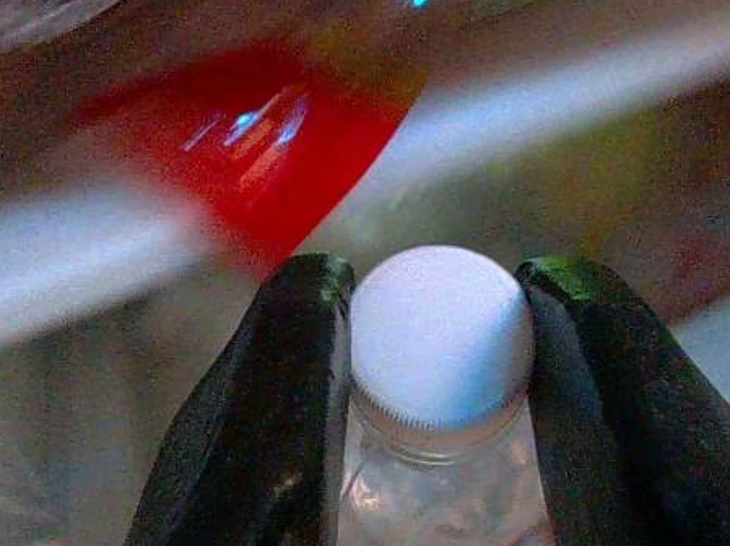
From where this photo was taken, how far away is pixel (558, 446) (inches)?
3 in
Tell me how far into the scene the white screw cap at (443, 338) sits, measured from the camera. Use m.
0.09 m
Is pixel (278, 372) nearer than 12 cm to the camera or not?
yes
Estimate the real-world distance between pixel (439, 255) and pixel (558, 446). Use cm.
3 cm
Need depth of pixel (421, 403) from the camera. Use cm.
9 cm
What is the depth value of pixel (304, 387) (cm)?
7 cm
